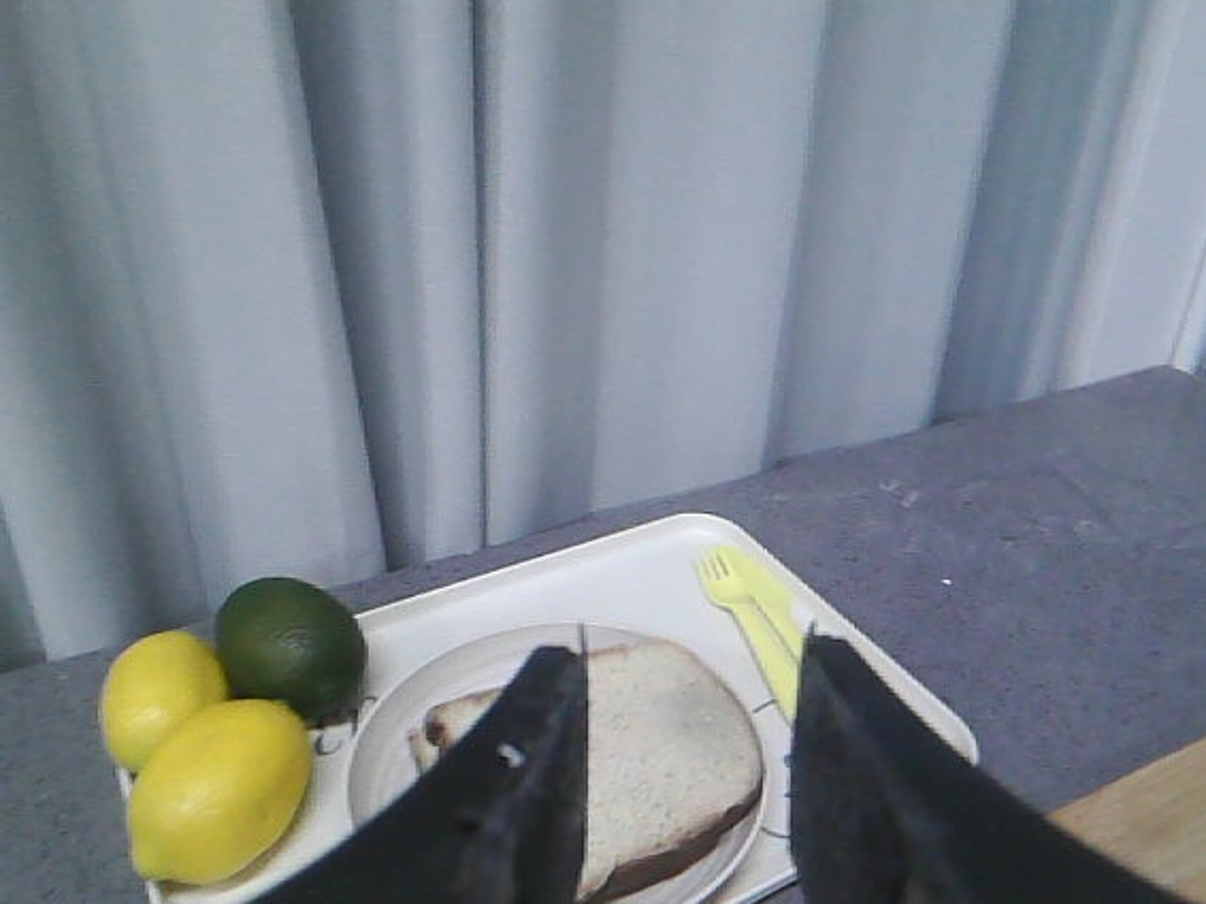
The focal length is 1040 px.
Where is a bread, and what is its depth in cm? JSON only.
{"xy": [674, 755], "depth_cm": 47.5}
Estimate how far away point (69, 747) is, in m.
0.515
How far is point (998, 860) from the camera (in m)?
0.072
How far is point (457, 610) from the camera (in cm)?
61.7
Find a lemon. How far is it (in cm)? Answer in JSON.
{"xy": [216, 798], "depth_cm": 42.9}
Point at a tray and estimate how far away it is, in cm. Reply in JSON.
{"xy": [631, 576], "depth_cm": 65.4}
